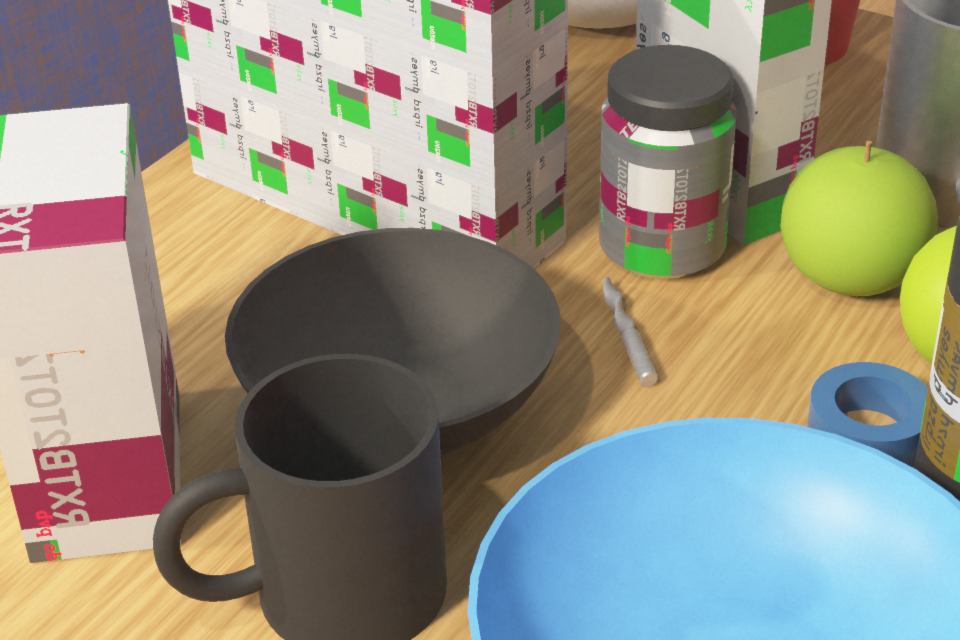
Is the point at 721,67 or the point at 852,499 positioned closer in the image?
the point at 852,499

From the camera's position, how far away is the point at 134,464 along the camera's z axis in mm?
665

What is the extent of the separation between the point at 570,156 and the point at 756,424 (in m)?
0.28

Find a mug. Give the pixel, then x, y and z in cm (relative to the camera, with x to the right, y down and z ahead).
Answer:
(329,530), at (-5.3, 7.4, 60.5)

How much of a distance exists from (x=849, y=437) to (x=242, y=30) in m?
0.35

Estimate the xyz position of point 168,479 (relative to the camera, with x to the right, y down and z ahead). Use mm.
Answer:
(-122, 62, 672)

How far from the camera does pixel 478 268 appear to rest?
0.78m

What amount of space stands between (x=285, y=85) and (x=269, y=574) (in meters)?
0.29

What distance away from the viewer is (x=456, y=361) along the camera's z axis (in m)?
0.78

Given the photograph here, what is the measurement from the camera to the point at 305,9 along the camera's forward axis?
2.611 feet

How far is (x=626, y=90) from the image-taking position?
77.9 cm

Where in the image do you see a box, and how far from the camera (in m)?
(82, 337), 0.625 m

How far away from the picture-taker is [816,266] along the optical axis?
31.17 inches

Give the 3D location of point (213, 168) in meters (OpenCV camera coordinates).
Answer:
(-0.140, -0.080, 0.903)

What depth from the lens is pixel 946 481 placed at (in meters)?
0.66

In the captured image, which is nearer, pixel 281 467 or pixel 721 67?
pixel 281 467

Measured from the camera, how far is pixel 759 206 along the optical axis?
2.760ft

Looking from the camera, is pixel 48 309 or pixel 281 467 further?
pixel 281 467

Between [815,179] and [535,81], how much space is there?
137 millimetres
